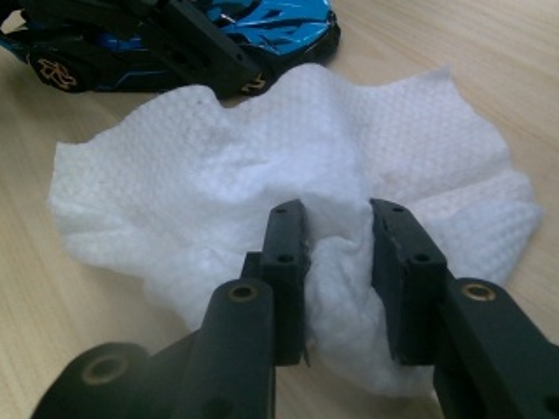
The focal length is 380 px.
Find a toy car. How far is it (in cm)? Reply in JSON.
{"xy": [103, 46], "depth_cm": 15.6}
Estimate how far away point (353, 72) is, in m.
0.161
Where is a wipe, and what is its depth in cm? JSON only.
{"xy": [168, 187], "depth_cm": 10.2}
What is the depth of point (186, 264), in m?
0.091
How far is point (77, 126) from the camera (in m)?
0.166
